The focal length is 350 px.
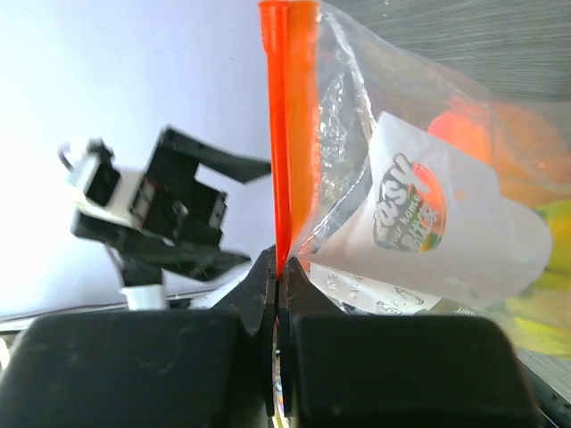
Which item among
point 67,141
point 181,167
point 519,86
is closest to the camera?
point 519,86

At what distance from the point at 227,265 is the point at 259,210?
0.57m

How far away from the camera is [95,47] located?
65.1cm

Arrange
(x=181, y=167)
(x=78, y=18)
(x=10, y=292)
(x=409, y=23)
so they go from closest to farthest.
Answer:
(x=181, y=167)
(x=409, y=23)
(x=78, y=18)
(x=10, y=292)

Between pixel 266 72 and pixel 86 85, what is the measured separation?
360 millimetres

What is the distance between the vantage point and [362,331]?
0.110 feet

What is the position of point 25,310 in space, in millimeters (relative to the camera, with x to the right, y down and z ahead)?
(-626, 233, 827)

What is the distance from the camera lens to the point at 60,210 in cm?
75.6

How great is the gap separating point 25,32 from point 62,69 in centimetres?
7.4

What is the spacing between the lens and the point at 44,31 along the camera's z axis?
2.032 feet

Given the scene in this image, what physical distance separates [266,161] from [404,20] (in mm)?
269

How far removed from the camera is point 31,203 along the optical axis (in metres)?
0.73

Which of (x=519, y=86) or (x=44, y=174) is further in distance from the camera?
(x=44, y=174)

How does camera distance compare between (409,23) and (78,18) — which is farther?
(78,18)

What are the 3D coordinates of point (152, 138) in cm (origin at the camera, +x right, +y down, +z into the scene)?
(-29.0, -16.1, 74.8)

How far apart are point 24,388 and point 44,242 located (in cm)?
90.9

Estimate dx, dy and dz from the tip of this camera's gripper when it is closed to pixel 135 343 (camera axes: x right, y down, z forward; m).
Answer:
(-0.011, -0.006, -0.117)

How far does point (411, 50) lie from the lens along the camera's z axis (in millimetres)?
431

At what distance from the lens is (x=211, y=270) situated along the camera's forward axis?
34.7 centimetres

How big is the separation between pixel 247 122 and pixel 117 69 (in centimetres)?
27.9

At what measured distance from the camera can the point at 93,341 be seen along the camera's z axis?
0.107 ft

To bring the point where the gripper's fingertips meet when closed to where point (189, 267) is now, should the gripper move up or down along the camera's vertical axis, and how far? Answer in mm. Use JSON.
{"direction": "down", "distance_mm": 36}

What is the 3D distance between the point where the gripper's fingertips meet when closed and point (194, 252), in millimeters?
202

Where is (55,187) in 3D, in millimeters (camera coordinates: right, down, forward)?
(-490, -55, 733)

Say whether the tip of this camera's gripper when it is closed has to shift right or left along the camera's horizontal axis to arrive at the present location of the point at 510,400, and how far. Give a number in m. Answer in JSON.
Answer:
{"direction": "right", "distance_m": 0.022}

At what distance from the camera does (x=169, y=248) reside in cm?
32.8

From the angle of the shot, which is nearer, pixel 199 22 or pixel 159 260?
pixel 159 260
